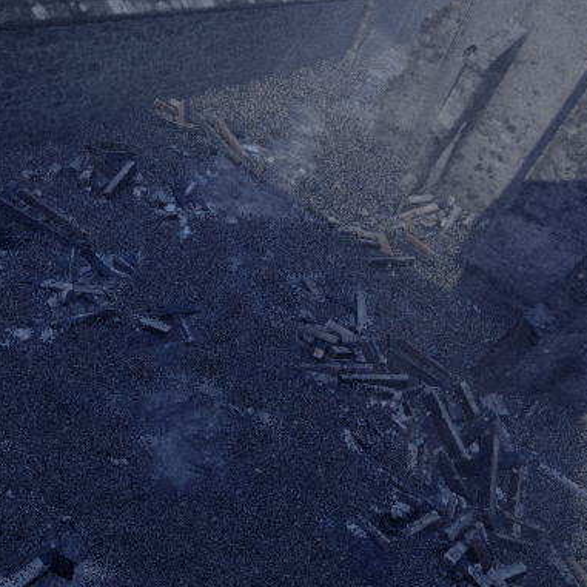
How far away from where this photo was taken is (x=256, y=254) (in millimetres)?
11675

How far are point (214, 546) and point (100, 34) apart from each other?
39.1 feet

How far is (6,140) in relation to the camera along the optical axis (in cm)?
1153

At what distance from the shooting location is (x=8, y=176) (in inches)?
415

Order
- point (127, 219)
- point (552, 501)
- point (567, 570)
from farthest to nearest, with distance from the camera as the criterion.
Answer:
point (127, 219) → point (552, 501) → point (567, 570)

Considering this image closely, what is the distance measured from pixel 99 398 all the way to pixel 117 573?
2.72 m

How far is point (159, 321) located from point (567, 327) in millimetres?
7469

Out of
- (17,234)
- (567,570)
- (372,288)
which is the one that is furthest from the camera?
(372,288)

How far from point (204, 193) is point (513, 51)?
8.94 meters

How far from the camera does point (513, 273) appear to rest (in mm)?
12530

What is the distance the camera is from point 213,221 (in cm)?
1190

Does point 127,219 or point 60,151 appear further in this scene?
point 60,151

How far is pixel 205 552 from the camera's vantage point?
6.02m

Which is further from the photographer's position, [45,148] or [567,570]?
[45,148]

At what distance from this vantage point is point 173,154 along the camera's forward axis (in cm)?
1424

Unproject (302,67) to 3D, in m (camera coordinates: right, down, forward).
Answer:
(0.28, -9.17, 22.26)

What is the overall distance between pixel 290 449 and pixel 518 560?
401 cm

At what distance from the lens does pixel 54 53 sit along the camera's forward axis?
1163 cm

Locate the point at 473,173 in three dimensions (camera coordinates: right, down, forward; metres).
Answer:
(5.48, -3.52, 16.27)

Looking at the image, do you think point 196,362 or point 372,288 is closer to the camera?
point 196,362

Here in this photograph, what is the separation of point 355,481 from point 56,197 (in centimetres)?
847

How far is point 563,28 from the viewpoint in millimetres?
13931

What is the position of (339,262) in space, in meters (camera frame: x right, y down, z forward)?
(1.09, -0.65, 12.38)
